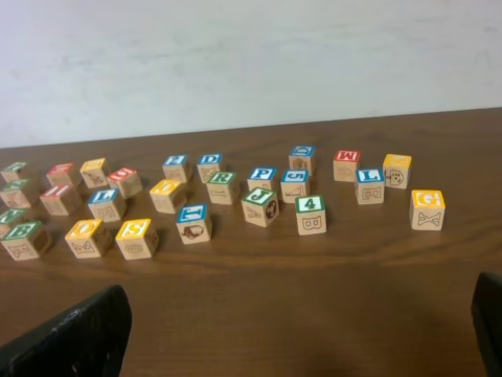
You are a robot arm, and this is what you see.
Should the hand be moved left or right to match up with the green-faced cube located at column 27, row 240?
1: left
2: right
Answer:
1
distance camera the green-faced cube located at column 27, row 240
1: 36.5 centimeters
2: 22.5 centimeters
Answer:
1
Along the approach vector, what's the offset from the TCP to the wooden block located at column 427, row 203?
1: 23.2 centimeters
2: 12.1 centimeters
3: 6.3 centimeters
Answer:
1
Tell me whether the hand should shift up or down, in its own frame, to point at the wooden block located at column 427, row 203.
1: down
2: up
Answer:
1
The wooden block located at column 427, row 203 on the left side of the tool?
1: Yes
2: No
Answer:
2
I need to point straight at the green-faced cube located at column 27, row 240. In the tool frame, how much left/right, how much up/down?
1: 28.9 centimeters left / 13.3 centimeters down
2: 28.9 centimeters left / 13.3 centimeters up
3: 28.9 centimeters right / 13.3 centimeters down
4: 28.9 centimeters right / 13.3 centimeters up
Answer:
1
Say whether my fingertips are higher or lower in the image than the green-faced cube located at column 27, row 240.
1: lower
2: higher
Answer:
1
